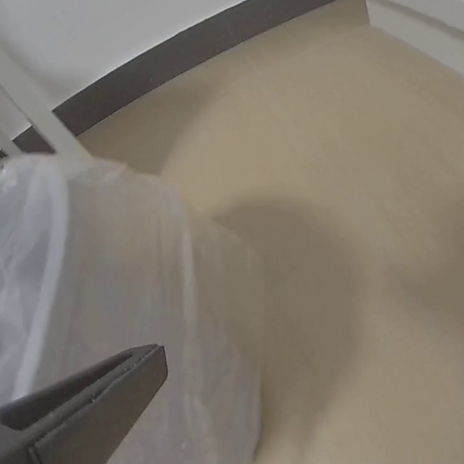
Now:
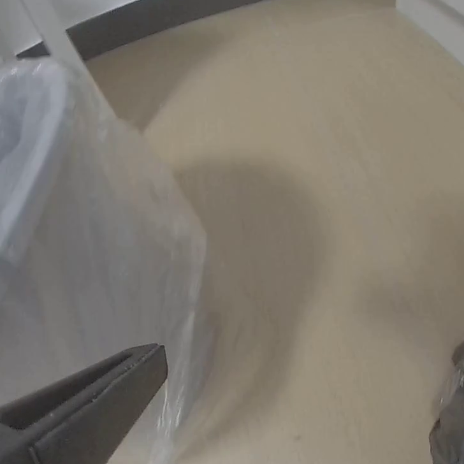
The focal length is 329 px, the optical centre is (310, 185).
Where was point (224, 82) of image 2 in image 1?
[218, 132]
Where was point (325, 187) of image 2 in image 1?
[336, 220]
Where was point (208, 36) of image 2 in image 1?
[194, 88]
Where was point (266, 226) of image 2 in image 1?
[286, 271]
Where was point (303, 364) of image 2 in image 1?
[347, 401]
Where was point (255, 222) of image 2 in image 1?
[275, 268]
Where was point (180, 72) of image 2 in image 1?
[174, 130]
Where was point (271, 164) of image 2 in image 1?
[280, 206]
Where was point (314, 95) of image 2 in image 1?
[308, 129]
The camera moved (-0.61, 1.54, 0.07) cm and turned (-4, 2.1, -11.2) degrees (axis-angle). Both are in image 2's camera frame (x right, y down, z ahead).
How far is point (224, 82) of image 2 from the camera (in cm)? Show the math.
In image 1: (218, 132)
Lens distortion: small
Corrected for the turn = (218, 132) rotated by (4, -2.1, 11.2) degrees = (218, 89)
Shift in y = 89 - 82 = 7 px, too small to triangulate
Estimated depth ≈ 53.6 cm
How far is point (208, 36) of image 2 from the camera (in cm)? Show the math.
In image 1: (194, 88)
Lens distortion: too large to triangulate
Estimated depth ≈ 66.5 cm
